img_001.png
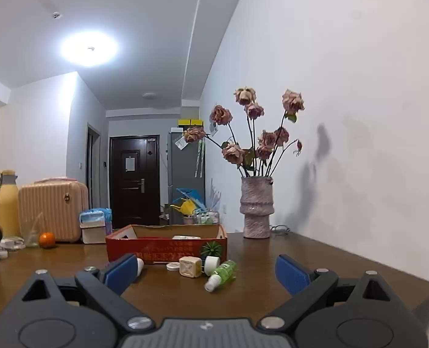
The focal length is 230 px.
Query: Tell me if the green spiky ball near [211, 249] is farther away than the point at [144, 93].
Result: no
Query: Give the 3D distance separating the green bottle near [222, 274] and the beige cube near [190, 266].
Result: Around 7.9 cm.
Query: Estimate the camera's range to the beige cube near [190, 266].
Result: 46.4 cm.
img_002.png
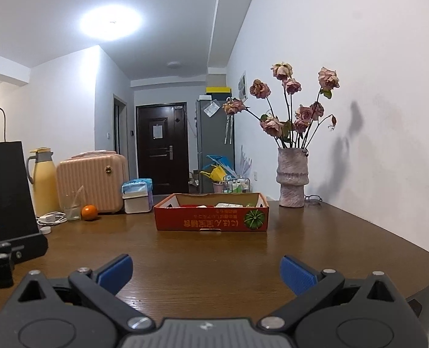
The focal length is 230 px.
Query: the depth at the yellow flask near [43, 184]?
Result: Roughly 77.8 cm.
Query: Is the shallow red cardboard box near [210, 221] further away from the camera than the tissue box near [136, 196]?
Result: no
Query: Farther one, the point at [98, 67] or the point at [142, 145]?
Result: I'd go with the point at [142, 145].
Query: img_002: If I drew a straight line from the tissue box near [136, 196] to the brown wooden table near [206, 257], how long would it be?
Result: It comes to 46.6 cm.
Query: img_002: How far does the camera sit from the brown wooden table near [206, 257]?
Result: About 46.4 cm.
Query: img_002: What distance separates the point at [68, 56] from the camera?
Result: Depth: 264.9 cm.
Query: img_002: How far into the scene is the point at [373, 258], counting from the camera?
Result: 39.1 cm, roughly.
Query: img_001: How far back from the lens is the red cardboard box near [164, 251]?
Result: The red cardboard box near [164, 251] sits about 54.6 cm away.
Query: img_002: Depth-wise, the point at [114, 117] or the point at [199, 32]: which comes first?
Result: Closer: the point at [199, 32]
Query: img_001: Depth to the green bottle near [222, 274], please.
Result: Around 42.6 cm.
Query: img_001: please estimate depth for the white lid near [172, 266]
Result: Maybe 51.5 cm.
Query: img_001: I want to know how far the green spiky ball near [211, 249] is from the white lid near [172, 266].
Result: That's roughly 10.9 cm.
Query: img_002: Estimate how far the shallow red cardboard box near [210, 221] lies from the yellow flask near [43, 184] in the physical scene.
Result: That's roughly 75.4 cm.
